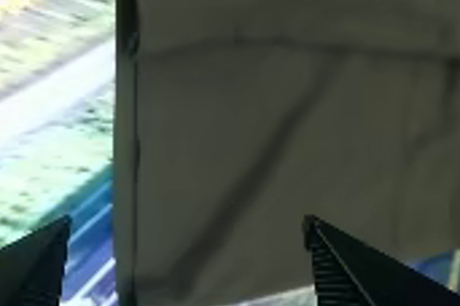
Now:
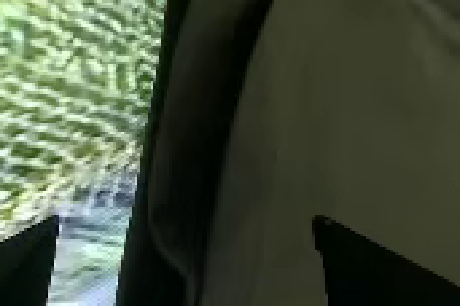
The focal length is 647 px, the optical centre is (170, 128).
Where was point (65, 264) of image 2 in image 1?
[37, 97]
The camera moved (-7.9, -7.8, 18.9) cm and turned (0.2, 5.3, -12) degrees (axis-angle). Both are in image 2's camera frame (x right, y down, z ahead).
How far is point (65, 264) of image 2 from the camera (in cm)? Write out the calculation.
In image 1: (37, 97)
Lens distortion: small
With the camera's turn undone = (37, 97) rotated by (-0.2, -5.3, 12) degrees = (-17, 65)
Disparity in y = 65 - 264 = -199 px
Pixels from centre = 65 - 128 = -63 px
Depth = (focal length * move down - pixels from centre * move ahead) / disparity = (647 * (-7.8) - (-63) * 18.9) / (-199) = (-5046.6 - (-1190.7)) / (-199) = -3855.9 / (-199) = 19.4 cm
